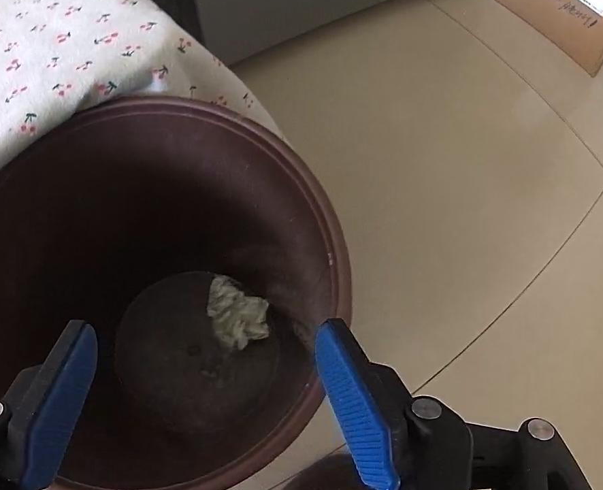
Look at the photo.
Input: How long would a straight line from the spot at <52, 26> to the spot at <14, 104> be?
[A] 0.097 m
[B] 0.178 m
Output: [A]
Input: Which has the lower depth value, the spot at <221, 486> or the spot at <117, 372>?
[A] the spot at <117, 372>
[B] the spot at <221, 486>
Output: [B]
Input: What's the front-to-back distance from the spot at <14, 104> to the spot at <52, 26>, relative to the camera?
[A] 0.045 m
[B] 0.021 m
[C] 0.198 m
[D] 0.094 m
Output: [A]
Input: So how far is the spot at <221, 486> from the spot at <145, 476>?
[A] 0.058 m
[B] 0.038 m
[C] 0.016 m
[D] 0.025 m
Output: [A]
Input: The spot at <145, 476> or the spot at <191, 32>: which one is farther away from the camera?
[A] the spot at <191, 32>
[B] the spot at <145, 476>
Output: [A]
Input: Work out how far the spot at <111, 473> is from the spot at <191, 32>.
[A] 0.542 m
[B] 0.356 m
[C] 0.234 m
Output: [A]
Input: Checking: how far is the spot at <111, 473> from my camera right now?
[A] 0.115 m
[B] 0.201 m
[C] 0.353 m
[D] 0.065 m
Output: [B]
